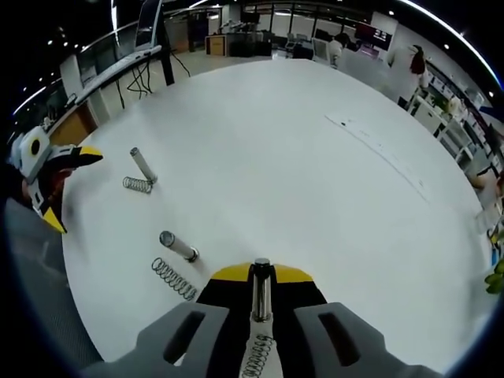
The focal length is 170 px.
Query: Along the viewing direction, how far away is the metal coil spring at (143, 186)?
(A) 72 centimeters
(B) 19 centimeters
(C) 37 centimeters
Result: B
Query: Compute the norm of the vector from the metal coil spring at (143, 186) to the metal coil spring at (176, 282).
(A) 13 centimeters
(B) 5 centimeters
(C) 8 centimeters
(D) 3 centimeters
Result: A
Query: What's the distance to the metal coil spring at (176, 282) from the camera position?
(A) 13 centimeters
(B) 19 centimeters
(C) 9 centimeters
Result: A
